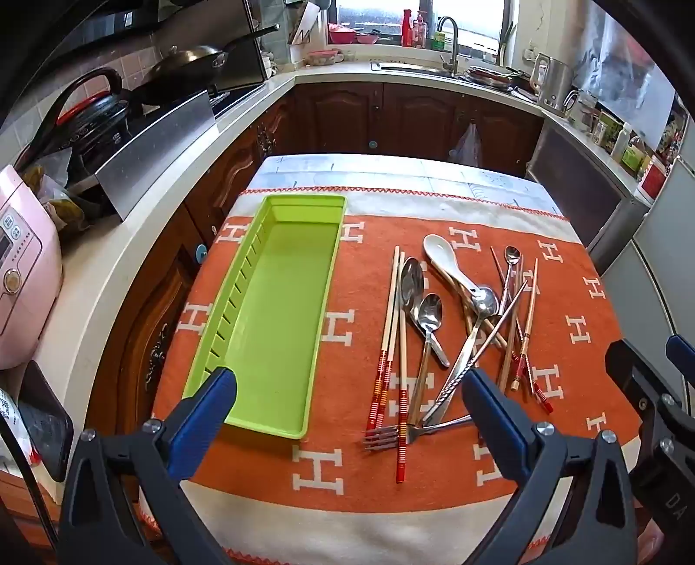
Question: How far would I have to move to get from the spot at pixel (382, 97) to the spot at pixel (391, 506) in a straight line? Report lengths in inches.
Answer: The distance of the spot at pixel (382, 97) from the spot at pixel (391, 506) is about 46.8 inches.

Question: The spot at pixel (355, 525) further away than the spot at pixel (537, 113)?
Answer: No

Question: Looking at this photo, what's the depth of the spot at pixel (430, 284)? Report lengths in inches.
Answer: From where the picture was taken, the spot at pixel (430, 284) is about 12.6 inches away.

